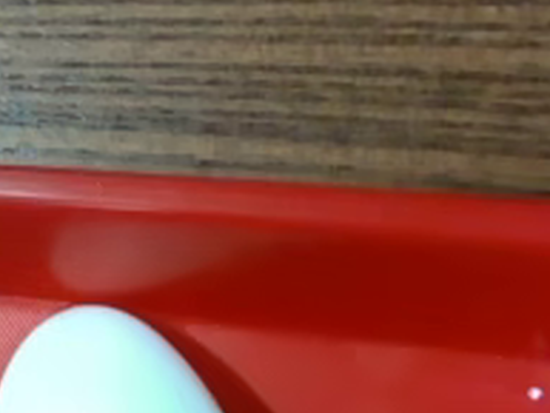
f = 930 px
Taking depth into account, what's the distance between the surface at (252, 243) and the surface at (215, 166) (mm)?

18

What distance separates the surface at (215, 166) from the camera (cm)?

10.8

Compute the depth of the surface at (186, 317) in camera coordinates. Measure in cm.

10.3

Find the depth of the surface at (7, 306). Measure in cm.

10.8

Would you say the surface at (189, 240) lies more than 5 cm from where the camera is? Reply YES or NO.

YES

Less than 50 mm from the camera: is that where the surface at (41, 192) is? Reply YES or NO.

NO

